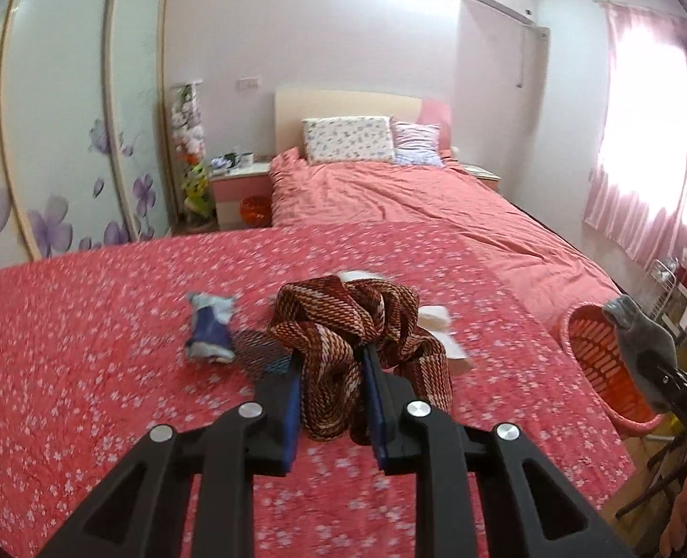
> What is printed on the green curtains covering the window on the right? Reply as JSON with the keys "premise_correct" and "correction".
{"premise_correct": false, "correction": "The curtains at the window on the right are pink, not green."}
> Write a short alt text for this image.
A robot's gripper holds a patterned brown knitted cloth above a red floral surface in a bedroom.
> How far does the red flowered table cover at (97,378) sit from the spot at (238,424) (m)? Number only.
0.29
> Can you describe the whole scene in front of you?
I'm looking into a bright bedroom with a bed against the far wall, sliding doors decorated with purple flowers on the left and a sunlit window on the right. In the foreground, a few fabric items lie on a red floral covering, and my black gripper is around a patterned knitted cloth.
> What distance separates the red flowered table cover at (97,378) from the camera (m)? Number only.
0.22
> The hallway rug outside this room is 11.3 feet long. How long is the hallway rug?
11.3 feet
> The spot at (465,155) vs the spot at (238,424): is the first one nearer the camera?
No.
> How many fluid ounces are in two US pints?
Two US pints equal 32 US fluid ounces.
